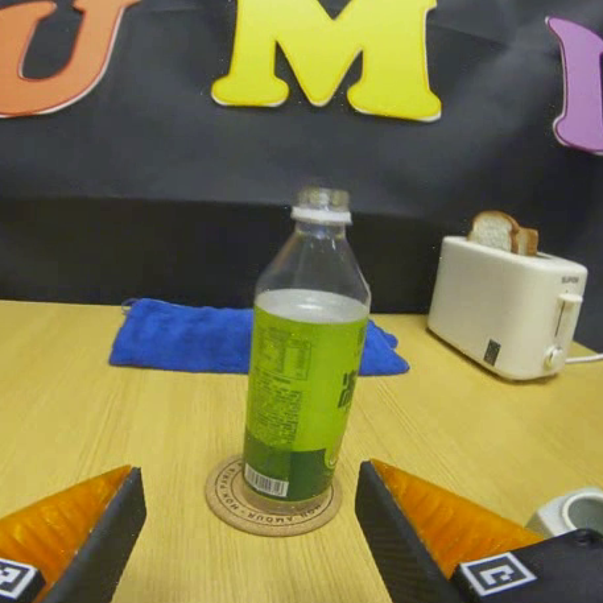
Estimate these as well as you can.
How wide is the bottle at 309,290, so I know how far to open the claw, in cm?
roughly 5.2 cm
Tell me how far into the scene the bottle at 309,290 sits, measured from the camera. Use cm.
roughly 18.6 cm
quick check: the cloth at 174,337 or the round coaster at 239,511 closer to cam?
the round coaster
